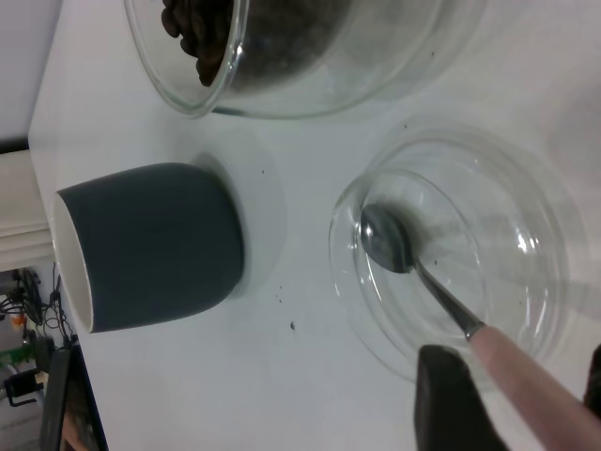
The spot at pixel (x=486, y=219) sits 0.183 m from the camera.
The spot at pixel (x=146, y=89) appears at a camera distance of 0.410 m.
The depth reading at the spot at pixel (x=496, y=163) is 0.175 m.
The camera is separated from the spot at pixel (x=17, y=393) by 2.233 m.
